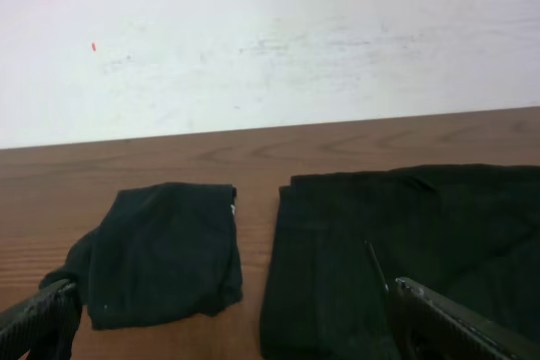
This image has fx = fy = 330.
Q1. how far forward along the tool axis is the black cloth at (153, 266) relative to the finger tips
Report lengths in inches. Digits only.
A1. 6.2

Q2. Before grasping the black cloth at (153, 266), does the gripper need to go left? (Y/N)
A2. Y

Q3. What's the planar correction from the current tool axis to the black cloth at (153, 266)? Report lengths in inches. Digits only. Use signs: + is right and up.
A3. -2.9, -4.9

